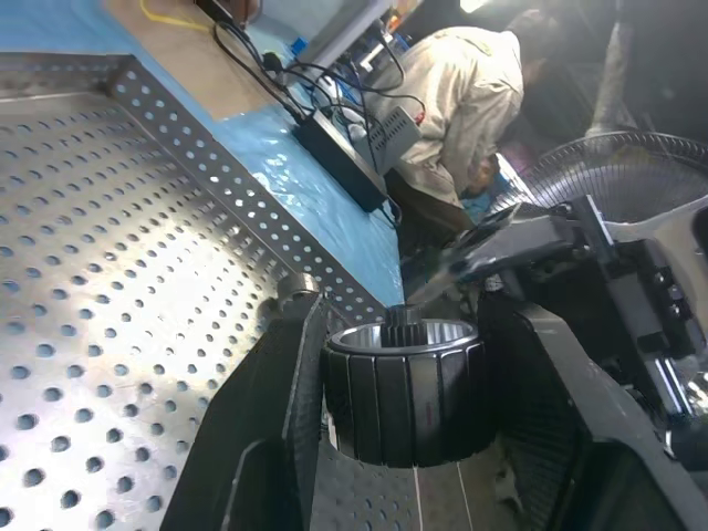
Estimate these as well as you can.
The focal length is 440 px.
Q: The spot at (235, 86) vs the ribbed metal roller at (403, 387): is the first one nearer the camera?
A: no
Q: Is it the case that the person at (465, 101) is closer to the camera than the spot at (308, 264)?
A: no
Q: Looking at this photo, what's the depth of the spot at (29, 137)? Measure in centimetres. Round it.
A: That's 25cm.
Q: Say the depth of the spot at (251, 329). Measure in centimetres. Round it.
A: Close to 30cm.
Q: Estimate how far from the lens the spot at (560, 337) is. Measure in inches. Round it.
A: It's 3in away.
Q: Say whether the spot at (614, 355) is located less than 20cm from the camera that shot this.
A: yes
